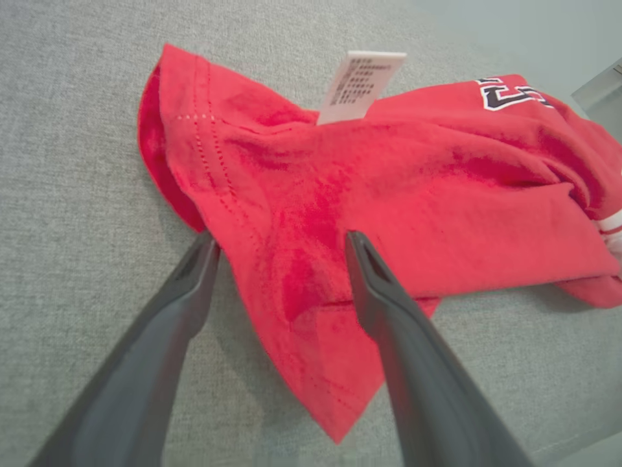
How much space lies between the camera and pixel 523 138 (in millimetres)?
188

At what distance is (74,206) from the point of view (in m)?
0.109

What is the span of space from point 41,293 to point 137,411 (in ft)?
0.243

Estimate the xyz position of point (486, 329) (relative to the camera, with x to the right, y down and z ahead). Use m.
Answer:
(0.100, 0.055, 0.195)

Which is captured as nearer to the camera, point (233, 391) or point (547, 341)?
point (233, 391)

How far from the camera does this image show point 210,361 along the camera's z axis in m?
0.119

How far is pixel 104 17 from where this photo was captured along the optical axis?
14.5 cm

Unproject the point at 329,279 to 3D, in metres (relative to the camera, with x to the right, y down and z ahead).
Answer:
(0.007, 0.017, 0.122)

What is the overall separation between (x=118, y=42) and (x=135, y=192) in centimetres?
8.6

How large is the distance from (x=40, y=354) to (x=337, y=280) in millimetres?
106

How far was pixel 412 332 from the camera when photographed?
74 millimetres

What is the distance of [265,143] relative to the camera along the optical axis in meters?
0.114

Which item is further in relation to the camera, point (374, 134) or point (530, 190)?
point (530, 190)

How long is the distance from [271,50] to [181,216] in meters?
0.134

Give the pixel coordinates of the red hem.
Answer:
(220, 176)

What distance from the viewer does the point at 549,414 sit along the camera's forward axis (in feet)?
0.680

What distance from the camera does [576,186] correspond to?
0.651 ft

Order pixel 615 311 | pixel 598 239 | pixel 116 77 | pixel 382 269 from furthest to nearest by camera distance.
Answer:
1. pixel 615 311
2. pixel 598 239
3. pixel 116 77
4. pixel 382 269
